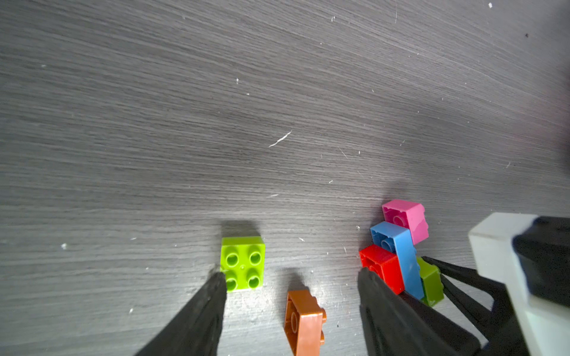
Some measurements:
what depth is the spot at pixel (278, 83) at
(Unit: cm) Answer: 17.4 cm from the camera.
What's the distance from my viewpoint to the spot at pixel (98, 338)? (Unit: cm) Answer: Somewhere near 13.1 cm.
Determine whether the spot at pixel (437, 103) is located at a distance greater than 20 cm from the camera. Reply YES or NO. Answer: YES
